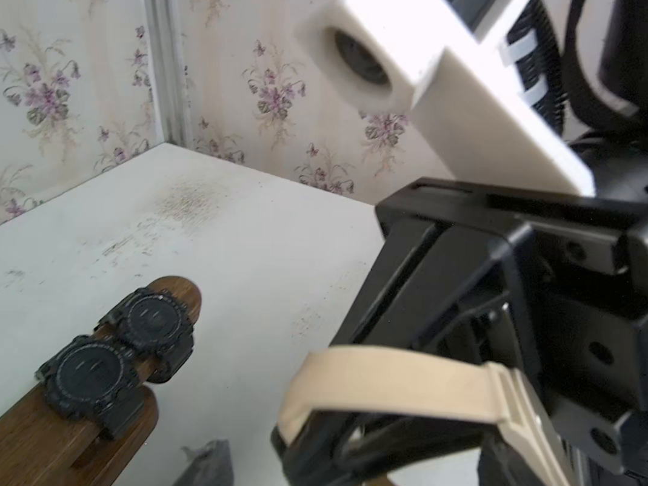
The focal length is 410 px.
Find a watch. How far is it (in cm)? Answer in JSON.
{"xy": [151, 321], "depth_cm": 31.6}
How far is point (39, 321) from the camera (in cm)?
41.9
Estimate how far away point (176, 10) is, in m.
0.72
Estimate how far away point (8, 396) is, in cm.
35.5
